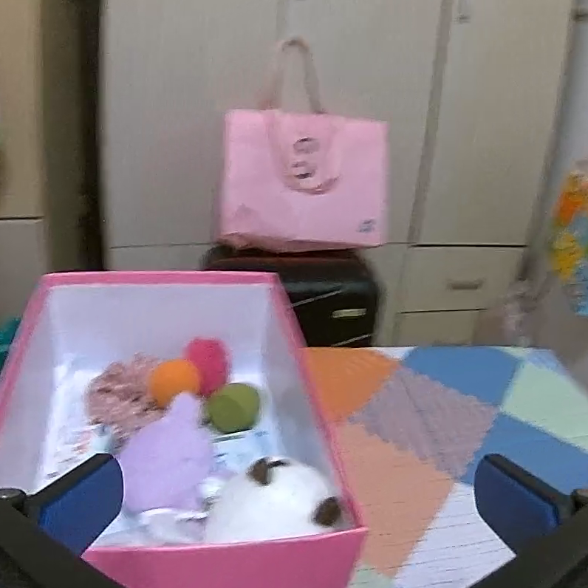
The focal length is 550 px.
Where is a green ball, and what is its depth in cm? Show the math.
Location: (233, 406)
Edges: (232, 383), (232, 433)
Apparent size = 433 − 383 = 50 px
Actual size ≈ 4.1 cm
Distance = focal length × actual size ÷ apparent size = 550 × 4.1 ÷ 50 = 45.1 cm
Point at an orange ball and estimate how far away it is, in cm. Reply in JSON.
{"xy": [174, 380], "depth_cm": 42.8}
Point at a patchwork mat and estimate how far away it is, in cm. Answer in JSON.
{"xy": [442, 435], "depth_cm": 48.5}
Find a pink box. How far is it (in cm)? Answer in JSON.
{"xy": [213, 569], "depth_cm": 24.3}
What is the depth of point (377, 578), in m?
0.349
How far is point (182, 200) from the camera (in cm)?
110.6
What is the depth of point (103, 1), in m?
0.862
